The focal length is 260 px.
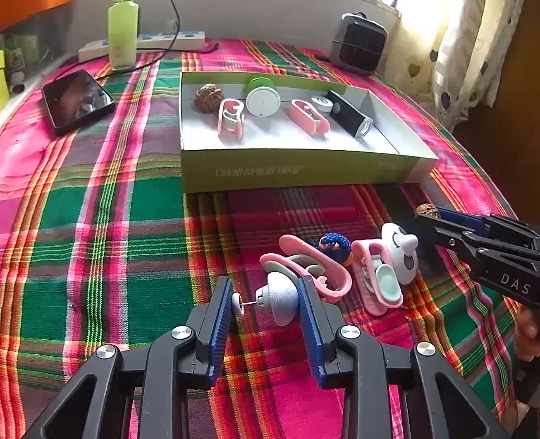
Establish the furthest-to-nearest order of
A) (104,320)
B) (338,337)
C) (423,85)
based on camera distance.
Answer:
(423,85)
(104,320)
(338,337)

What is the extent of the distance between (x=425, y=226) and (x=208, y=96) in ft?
0.711

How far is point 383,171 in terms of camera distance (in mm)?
204

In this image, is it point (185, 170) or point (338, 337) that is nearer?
point (338, 337)

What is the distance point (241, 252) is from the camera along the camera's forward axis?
0.489ft

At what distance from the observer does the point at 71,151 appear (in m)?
0.172

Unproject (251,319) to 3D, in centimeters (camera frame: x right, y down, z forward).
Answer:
(-0.9, 5.2, 12.5)

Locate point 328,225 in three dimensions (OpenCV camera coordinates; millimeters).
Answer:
(41, 4, 177)

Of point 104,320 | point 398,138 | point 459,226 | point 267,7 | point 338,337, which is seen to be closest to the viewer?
point 338,337

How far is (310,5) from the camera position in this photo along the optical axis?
19.93 inches

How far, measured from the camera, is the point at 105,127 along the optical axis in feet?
0.646

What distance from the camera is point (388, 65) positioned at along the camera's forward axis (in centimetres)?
67.8

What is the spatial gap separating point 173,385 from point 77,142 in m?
0.229

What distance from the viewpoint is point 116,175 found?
0.166 meters

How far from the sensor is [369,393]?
50 millimetres

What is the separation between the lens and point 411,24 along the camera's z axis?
535 millimetres

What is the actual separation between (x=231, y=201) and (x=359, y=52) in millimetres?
482

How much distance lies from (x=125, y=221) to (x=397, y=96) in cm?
55.1

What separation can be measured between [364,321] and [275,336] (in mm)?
55

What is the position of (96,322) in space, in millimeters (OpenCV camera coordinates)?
(-90, 54, 103)

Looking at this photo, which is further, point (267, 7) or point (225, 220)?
point (267, 7)

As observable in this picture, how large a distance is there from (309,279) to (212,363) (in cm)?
6.1

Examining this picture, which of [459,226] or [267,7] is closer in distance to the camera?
[459,226]
